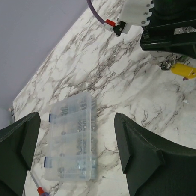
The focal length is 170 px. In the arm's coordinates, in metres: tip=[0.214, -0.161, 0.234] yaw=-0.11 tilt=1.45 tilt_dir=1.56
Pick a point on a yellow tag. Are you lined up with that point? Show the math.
Yellow tag: pixel (185, 70)
Spot straight below the gripper: (159, 155)
Gap right in the picture ≈ 0.083 m
Gap up in the picture ≈ 0.143 m
Picture right, in the arm's axes = (cos(yaw), sin(yaw)) = (cos(-0.11), sin(-0.11)) = (0.994, -0.110)
Picture up, in the arm's axes = (-sin(yaw), cos(yaw)) = (0.110, 0.994)
Move = gap right × picture right + gap up × picture up = 0.083 × (0.994, -0.110) + 0.143 × (0.110, 0.994) = (0.098, 0.133) m
Target = tip + move = (0.214, -0.161) + (0.098, 0.133) = (0.312, -0.028) m
Distance to move = √(0.098² + 0.133²) = 0.165 m
Lined up (within 0.02 m)? 0.165 ≥ 0.02, so no
